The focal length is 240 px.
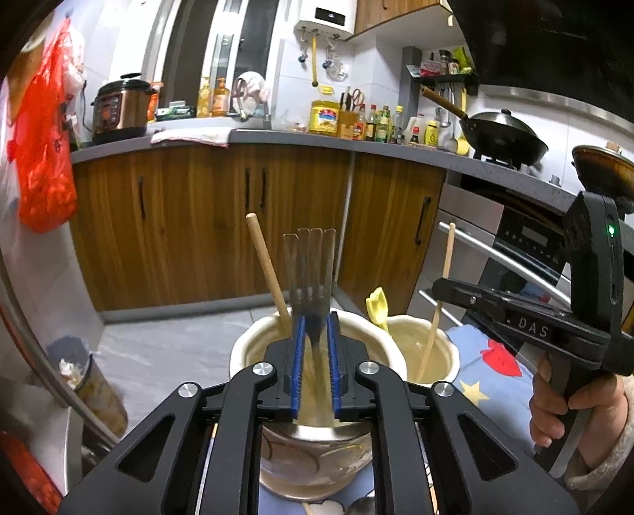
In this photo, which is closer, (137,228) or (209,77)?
(137,228)

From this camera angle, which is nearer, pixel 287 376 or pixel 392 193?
pixel 287 376

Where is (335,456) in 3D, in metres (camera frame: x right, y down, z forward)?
(0.009, 0.089, 0.086)

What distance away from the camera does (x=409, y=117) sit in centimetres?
118.5

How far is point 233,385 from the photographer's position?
0.069 metres

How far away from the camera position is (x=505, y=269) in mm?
441

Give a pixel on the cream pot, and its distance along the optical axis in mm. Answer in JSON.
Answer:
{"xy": [246, 353], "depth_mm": 111}

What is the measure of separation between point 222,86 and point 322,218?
1.024 metres

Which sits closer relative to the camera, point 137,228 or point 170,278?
point 137,228

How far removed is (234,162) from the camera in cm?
78.9

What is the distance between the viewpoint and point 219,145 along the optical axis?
2.317ft

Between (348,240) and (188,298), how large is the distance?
756 millimetres

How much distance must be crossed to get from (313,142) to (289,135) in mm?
98

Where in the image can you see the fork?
(313, 285)

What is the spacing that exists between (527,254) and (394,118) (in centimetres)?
110.9

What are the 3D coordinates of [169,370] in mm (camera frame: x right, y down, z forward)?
(-557, 409, 727)

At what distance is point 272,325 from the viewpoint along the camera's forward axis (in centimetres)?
13.0

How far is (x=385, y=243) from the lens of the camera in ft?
2.798

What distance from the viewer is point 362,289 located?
40.28 inches
